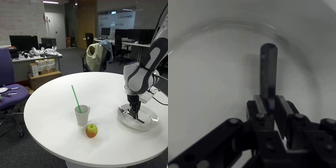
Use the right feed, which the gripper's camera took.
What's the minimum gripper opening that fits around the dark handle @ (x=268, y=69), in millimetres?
14 millimetres
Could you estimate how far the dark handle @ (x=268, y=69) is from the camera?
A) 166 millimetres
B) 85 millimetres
A)
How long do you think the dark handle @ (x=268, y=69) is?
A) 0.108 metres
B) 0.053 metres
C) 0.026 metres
B)
